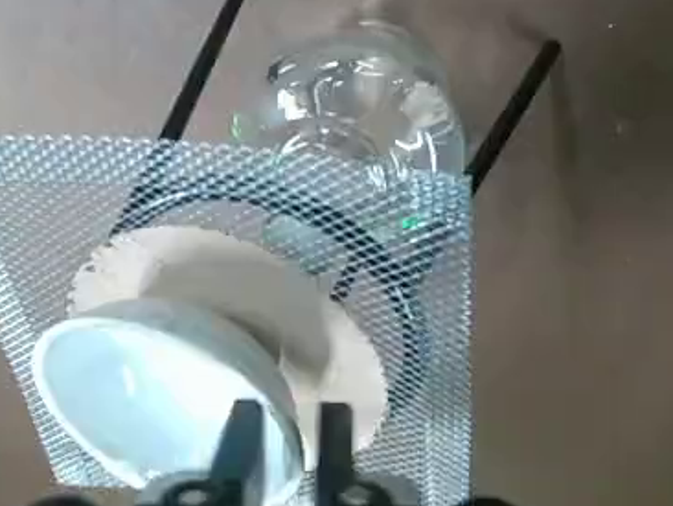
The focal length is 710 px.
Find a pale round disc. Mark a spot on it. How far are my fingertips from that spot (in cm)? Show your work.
Where the fingertips would meet: at (292, 436), depth: about 15.6 cm
Pale round disc: at (192, 265), depth: about 16.1 cm
Ahead = object depth - fingertip depth = 16.1 - 15.6 = 0.5 cm
Right of the fingertips: about -2.3 cm
Down from the fingertips: about -3.7 cm
Straight-line distance = sqrt(ahead^2 + right^2 + down^2) = sqrt(0.5^2 + (-2.3)^2 + (-3.7)^2) = 4.4 cm
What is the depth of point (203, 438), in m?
0.166
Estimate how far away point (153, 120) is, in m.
0.304
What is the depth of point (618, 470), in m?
0.347
